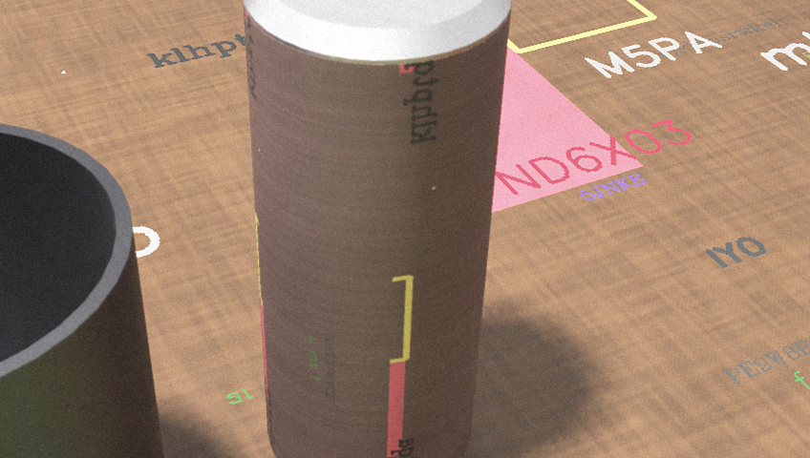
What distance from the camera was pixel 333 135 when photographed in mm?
236

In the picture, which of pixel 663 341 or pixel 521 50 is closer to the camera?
pixel 663 341

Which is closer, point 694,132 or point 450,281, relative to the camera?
point 450,281

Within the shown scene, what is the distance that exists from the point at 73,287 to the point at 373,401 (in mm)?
72

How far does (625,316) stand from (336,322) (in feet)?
0.418

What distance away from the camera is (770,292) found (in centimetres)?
37.6

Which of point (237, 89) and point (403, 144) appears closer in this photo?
point (403, 144)

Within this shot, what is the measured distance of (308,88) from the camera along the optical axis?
0.760 ft

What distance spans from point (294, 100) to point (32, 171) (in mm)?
65

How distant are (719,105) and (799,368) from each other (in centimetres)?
13.7

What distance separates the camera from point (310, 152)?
0.241 m

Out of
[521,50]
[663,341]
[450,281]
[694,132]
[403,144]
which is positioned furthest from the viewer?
[521,50]

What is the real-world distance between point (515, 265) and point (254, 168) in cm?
13.9

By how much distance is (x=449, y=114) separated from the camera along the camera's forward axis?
237mm

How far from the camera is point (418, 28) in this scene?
0.742ft

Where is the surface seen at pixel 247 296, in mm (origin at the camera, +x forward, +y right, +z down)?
(367, -47, 20)

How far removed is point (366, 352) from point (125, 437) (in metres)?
0.056

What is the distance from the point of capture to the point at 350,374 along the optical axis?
27.5 cm

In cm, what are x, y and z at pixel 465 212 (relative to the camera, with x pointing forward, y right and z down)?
(25.7, 1.3, -0.3)

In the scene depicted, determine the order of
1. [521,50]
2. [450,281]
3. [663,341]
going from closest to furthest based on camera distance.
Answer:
[450,281] → [663,341] → [521,50]

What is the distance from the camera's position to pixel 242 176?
414 mm

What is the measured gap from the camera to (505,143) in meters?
0.434

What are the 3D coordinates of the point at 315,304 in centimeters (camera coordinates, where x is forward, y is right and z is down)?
(26.6, -1.9, 1.6)
